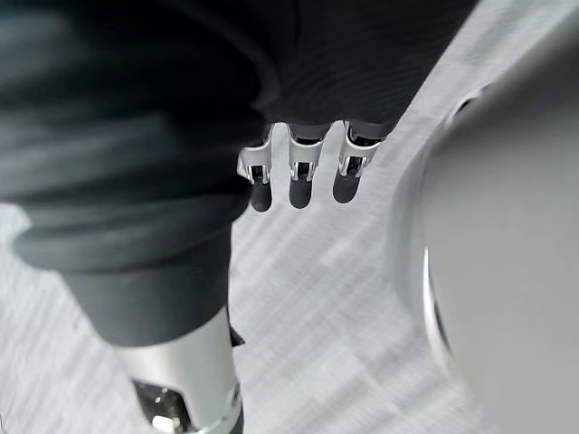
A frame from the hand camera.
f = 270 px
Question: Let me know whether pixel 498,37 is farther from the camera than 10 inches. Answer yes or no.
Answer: yes

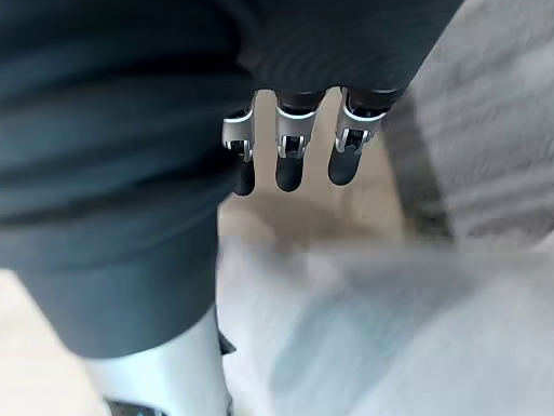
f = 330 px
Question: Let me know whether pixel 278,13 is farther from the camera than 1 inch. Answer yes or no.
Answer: yes

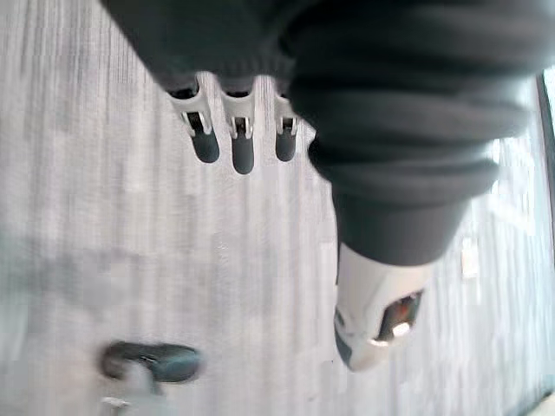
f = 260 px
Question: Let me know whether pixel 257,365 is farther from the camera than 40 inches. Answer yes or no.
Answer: no

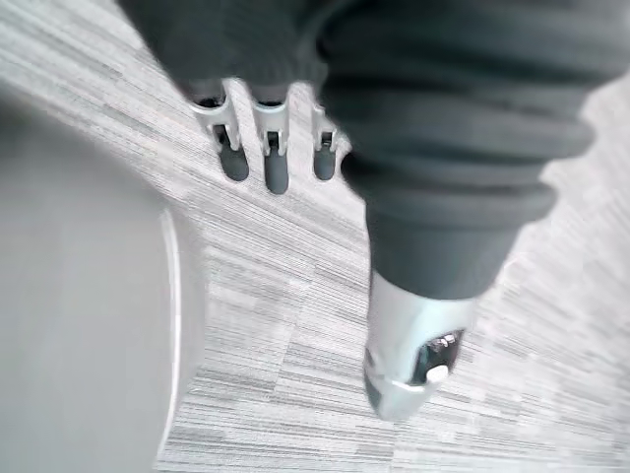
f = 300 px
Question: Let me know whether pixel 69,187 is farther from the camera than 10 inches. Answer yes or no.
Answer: no

